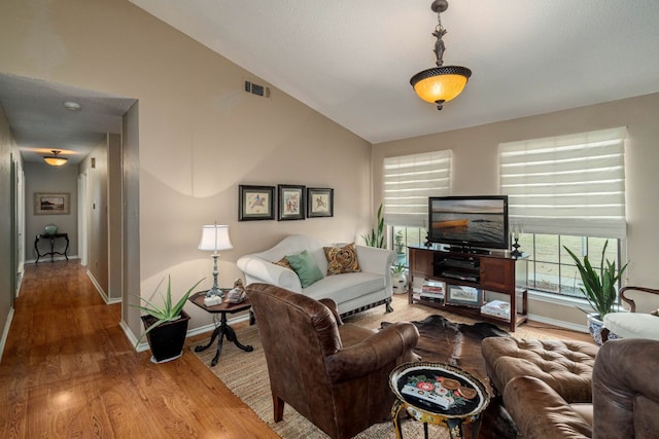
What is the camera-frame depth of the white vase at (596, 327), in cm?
310.0
